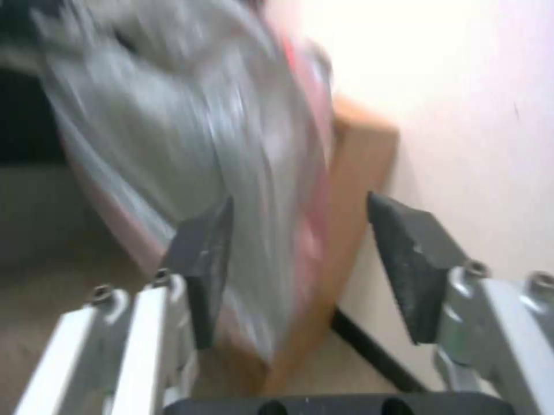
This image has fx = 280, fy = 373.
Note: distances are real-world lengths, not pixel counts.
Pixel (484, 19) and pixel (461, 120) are 138 millimetres apart.
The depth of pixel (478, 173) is 545 millimetres.
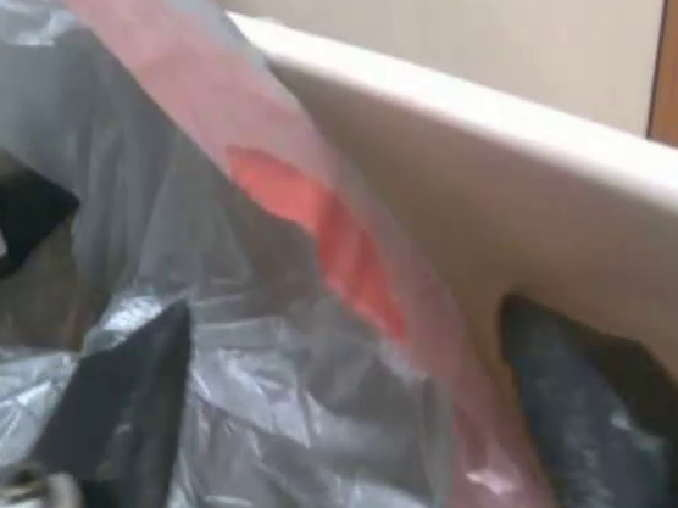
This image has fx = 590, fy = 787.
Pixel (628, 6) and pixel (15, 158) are 240 millimetres apart.
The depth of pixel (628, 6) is 261 millimetres.
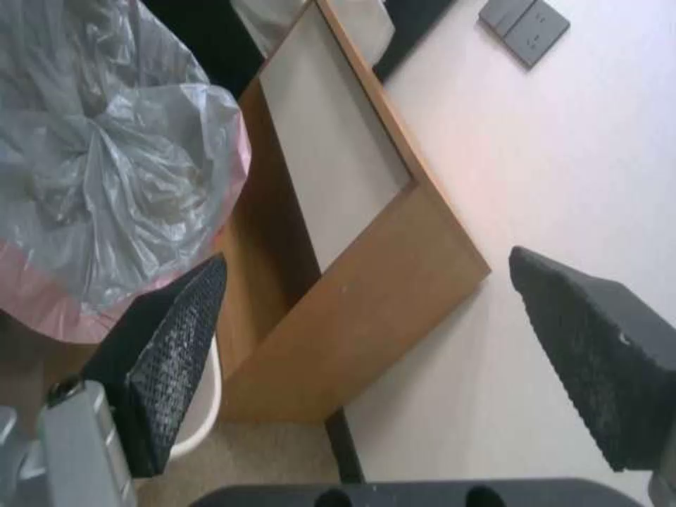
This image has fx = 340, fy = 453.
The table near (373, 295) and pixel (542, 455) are 320 millimetres apart.
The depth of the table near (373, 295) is 517 millimetres.
